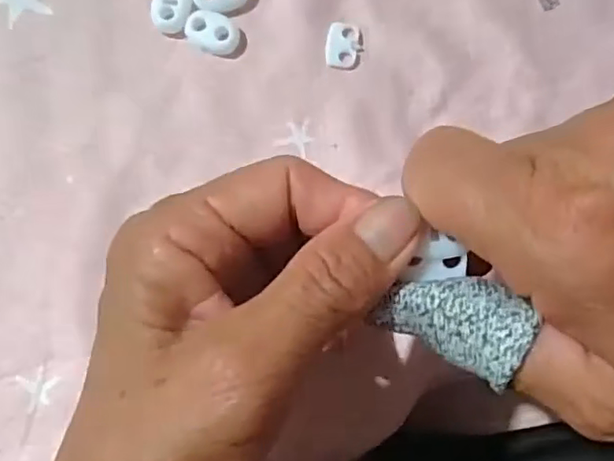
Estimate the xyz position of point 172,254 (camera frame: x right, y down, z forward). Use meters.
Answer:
(-0.034, 0.006, 0.156)

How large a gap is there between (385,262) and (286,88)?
11.3 cm

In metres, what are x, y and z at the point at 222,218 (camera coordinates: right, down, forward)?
(-0.023, -0.003, 0.163)

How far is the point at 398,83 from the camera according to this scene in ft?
0.789

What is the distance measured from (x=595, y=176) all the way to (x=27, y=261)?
19.6cm

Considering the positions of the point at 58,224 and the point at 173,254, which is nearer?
the point at 173,254

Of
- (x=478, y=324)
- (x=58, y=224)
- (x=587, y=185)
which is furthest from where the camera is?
(x=58, y=224)

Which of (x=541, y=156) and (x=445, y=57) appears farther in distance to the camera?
(x=445, y=57)

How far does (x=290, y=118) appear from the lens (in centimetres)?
24.0

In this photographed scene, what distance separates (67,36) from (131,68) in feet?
0.100

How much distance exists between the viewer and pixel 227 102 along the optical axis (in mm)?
241

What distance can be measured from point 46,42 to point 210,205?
0.135 m

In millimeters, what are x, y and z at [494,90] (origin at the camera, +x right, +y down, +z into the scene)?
(72, -53, 237)

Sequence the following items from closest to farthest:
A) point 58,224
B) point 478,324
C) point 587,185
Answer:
point 587,185
point 478,324
point 58,224

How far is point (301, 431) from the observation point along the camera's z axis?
21.1cm

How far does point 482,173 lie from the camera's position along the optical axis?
13.8cm

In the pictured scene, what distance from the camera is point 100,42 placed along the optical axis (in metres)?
0.247

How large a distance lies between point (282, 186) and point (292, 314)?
0.041 meters

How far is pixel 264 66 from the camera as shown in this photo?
0.244m

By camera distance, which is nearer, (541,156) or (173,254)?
(541,156)

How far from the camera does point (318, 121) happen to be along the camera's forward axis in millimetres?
239

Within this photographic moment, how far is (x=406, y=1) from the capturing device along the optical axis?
24.7 cm

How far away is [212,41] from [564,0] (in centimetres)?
14.0
